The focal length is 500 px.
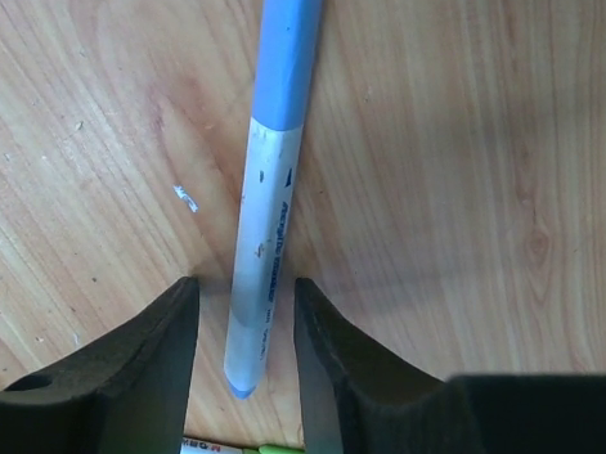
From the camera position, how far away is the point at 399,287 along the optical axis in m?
0.154

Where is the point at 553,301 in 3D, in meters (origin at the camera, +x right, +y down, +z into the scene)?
(0.077, 0.023, 0.159)

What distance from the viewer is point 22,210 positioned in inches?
5.27

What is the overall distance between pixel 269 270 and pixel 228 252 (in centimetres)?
1.5

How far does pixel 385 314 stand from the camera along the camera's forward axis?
0.159 meters

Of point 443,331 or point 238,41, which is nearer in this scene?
point 238,41

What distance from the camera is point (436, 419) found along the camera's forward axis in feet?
0.126

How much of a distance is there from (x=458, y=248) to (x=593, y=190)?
0.124 ft

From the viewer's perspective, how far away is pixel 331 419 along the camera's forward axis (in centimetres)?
6.9

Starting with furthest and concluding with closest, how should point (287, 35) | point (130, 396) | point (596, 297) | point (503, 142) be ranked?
point (596, 297)
point (503, 142)
point (287, 35)
point (130, 396)

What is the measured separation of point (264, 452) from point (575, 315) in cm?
11.8

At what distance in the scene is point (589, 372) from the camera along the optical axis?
0.176 m

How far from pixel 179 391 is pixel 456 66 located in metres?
0.100

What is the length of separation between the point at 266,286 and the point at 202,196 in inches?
1.21

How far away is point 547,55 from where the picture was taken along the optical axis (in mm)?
120

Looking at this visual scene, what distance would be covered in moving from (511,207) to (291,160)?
0.064 m

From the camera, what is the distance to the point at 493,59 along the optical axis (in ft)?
0.392

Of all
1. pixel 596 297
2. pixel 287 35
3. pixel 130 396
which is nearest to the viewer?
pixel 130 396

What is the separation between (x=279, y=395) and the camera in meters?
0.177

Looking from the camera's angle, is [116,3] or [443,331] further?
[443,331]

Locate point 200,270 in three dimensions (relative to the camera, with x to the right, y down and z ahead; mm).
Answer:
(-31, 13, 147)

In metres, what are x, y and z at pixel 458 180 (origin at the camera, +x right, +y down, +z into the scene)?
(0.041, -0.012, 0.136)

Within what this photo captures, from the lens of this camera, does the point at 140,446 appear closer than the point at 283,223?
Yes
